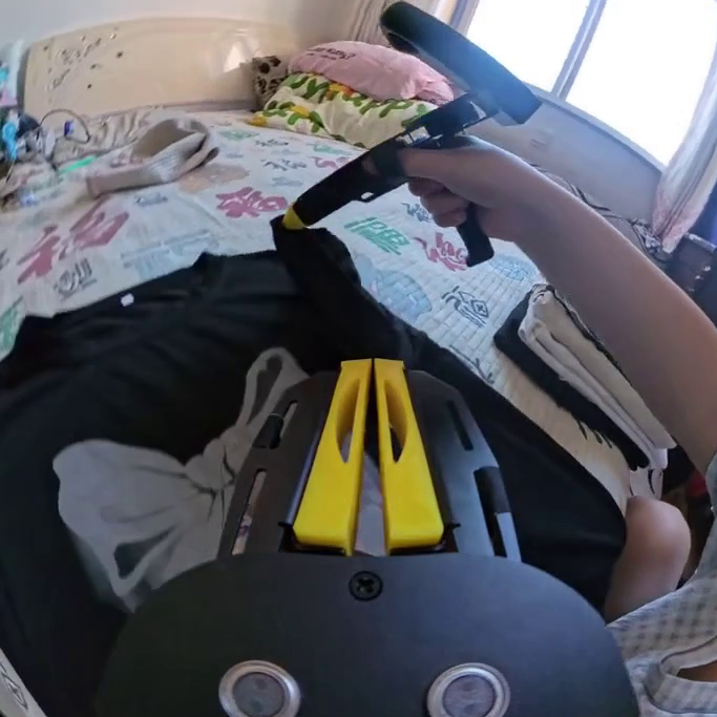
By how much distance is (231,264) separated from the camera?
359 mm

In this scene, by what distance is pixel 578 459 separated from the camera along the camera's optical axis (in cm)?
29.4

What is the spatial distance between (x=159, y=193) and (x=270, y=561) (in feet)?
2.263

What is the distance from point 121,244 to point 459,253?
1.982 ft

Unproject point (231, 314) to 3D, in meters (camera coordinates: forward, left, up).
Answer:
(0.297, 0.136, 0.047)

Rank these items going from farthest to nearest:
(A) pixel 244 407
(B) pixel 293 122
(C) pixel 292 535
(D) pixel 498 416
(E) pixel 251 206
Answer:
(B) pixel 293 122, (E) pixel 251 206, (D) pixel 498 416, (A) pixel 244 407, (C) pixel 292 535

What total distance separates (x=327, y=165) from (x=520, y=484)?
890 mm

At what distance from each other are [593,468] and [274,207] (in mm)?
664

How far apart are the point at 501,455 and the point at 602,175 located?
5.506 feet

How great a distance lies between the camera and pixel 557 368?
342mm

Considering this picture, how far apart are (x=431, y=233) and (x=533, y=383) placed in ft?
1.239

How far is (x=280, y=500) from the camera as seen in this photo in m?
0.068

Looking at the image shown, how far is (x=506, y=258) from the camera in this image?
24.02 inches

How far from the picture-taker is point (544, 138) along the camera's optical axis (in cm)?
111.0

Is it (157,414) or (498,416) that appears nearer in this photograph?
(157,414)

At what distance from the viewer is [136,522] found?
16.2 centimetres

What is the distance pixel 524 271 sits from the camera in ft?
1.944

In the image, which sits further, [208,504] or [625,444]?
[625,444]

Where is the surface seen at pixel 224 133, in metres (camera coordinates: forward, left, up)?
(0.884, 0.538, 0.869)

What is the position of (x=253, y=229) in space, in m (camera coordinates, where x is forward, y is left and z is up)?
(0.438, 0.173, 0.209)

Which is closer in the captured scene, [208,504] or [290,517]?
[290,517]

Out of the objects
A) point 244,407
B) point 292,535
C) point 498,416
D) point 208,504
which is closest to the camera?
point 292,535

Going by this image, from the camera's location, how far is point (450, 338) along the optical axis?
37.4 centimetres
